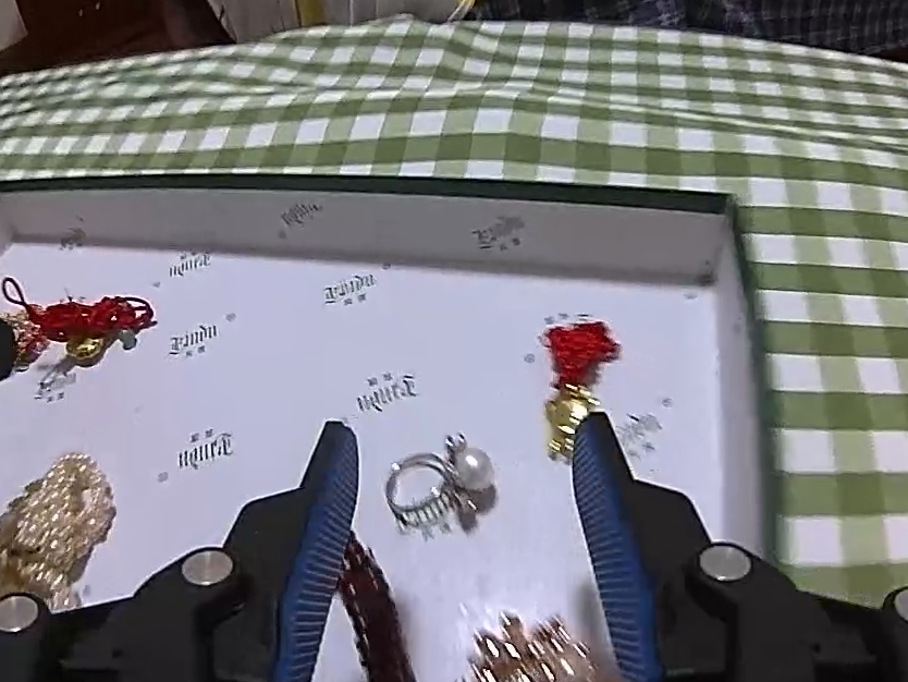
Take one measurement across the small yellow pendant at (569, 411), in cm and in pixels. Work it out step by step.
True size: about 2.1 cm
Edge pixels: (547, 449), (584, 387)
Apparent size = sqrt((584 - 547)^2 + (449 - 387)^2) = 72 px
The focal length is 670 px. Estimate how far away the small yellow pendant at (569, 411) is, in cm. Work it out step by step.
Distance from the camera = focal length * true size / apparent size = 670 * 2.1 / 72 = 19.5 cm
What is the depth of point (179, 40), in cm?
183.1
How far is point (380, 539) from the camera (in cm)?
16.7
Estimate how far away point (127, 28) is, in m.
1.883
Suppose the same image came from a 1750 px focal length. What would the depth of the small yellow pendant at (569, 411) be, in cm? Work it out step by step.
Distance from the camera = focal length * true size / apparent size = 1750 * 2.1 / 72 = 51.0 cm
